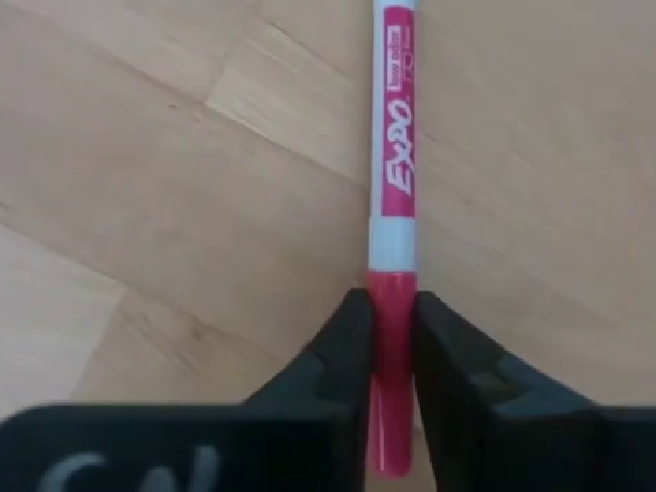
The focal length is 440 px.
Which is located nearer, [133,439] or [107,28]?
[133,439]

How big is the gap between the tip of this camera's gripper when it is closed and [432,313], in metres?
0.019

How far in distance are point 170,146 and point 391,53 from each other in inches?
2.10

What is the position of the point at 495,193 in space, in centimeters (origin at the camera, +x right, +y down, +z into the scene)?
(3.9, -1.2, 10.1)

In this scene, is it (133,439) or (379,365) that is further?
(379,365)

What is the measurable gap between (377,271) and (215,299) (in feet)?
0.119

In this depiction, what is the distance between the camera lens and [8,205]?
0.323 feet

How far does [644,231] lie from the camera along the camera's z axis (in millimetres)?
102

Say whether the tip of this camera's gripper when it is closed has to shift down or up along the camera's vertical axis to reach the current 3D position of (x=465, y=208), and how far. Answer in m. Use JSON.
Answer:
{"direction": "up", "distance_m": 0.026}

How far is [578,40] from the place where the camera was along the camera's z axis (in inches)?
4.06

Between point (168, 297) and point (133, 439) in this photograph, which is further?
point (168, 297)

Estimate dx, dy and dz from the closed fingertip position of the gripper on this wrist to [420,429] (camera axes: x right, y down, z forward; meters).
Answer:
(0.004, 0.024, -0.010)

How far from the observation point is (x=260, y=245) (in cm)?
9.9

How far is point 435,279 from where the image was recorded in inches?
3.95

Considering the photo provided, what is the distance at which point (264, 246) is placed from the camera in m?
0.099

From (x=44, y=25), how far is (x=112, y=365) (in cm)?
7.6

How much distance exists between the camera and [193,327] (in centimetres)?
9.9

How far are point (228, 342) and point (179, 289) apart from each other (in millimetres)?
16

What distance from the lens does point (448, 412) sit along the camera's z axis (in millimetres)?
77

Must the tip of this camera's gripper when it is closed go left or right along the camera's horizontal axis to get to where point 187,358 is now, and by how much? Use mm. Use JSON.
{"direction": "left", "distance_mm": 47}

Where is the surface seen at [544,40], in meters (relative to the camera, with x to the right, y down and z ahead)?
(0.052, -0.050, 0.103)

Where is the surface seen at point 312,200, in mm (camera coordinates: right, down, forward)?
(-3, -10, 100)

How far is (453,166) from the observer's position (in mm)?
101

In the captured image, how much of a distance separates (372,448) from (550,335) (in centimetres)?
4.8

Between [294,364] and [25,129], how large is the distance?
0.080 m
